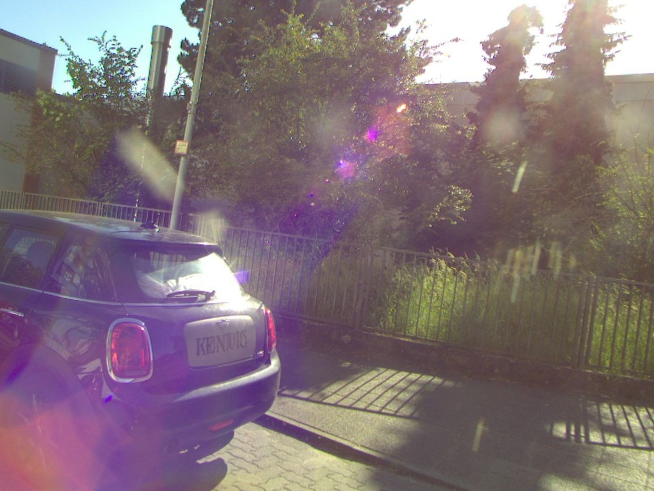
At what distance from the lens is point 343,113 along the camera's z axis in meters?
10.0

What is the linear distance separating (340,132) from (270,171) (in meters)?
1.59

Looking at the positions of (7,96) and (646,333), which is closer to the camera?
(646,333)

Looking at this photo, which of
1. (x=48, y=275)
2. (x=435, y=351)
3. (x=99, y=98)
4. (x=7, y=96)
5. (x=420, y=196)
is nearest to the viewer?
(x=48, y=275)

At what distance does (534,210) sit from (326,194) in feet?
23.3

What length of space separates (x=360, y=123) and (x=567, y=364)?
5683 mm

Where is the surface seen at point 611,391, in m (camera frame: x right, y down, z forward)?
(3.20, 1.59, 6.70)

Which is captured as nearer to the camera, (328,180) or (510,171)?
(328,180)

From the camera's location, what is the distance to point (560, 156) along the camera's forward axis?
17.5 m

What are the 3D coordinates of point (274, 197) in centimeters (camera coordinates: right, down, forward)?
(-102, -89, 1063)

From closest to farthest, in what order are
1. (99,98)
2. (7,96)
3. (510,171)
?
(99,98)
(510,171)
(7,96)

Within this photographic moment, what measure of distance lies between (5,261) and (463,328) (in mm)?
5472

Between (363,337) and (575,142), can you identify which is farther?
(575,142)

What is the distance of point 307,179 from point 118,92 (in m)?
6.51

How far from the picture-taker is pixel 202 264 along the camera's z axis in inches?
166

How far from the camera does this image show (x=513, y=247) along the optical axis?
15146 millimetres

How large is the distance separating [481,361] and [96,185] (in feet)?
38.5

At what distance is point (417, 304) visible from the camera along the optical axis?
788 centimetres

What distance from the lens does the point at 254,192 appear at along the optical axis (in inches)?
409

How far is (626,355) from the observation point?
22.4 feet

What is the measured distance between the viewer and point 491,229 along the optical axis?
606 inches

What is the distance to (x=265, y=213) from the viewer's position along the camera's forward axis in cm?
1042

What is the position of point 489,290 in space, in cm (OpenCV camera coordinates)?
(229, 61, 822)
